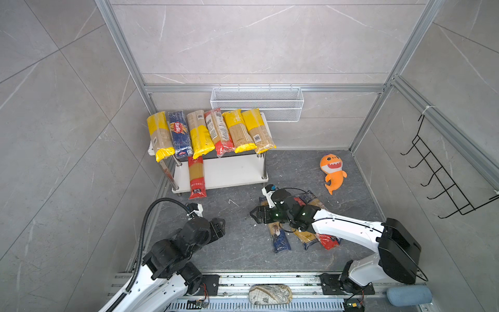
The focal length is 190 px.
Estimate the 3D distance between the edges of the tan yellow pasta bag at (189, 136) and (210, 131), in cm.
8.5
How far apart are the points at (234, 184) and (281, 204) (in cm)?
40.5
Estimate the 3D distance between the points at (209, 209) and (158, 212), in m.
0.26
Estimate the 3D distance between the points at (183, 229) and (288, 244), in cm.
50.1
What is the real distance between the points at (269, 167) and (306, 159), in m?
0.25
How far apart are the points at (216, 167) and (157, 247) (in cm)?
61.2
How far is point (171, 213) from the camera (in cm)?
95.4
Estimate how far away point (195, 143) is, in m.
0.73
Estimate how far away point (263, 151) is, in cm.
73.1
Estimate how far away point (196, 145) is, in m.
0.72
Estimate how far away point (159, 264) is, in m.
0.46
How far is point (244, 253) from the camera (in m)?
0.83
